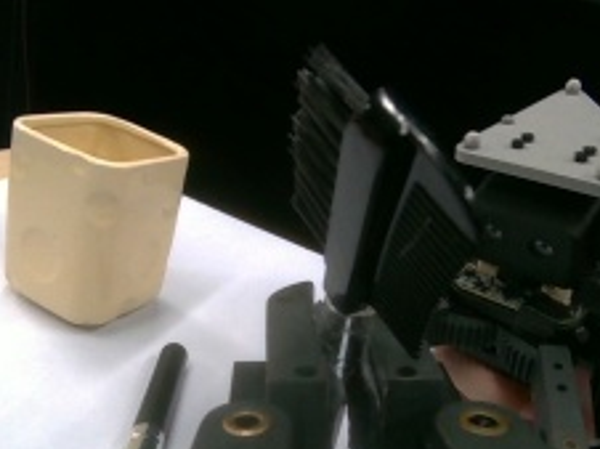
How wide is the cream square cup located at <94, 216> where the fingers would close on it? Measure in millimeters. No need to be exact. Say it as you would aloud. ninety-eight millimetres
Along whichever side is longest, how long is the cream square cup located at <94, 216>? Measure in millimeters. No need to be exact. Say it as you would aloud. one hundred forty millimetres
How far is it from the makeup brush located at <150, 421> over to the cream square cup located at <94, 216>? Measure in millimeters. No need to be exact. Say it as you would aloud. one hundred fifteen millimetres
